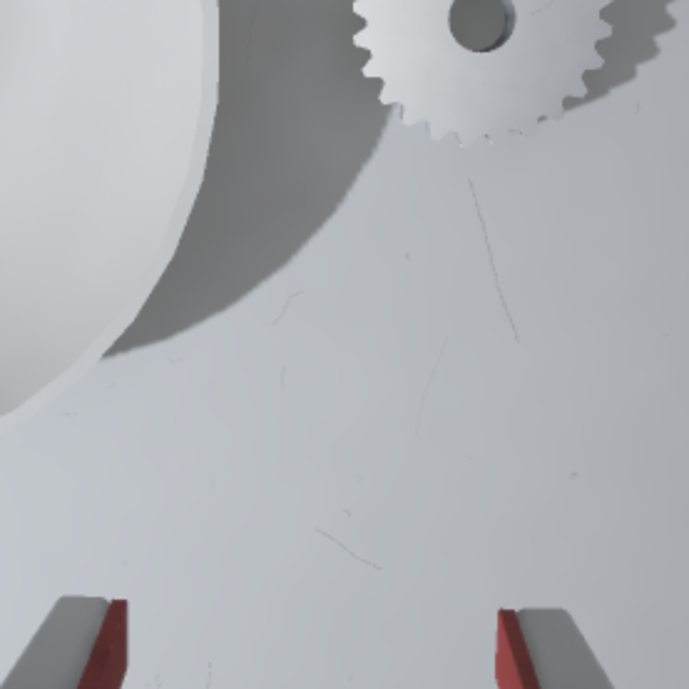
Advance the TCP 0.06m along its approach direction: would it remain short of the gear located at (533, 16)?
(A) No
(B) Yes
(B) Yes

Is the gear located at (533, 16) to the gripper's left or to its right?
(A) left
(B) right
(B) right

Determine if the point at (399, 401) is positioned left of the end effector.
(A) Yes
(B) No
(B) No

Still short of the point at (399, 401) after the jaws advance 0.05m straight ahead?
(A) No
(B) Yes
(B) Yes

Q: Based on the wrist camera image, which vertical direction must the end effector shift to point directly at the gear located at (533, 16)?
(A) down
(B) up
(B) up

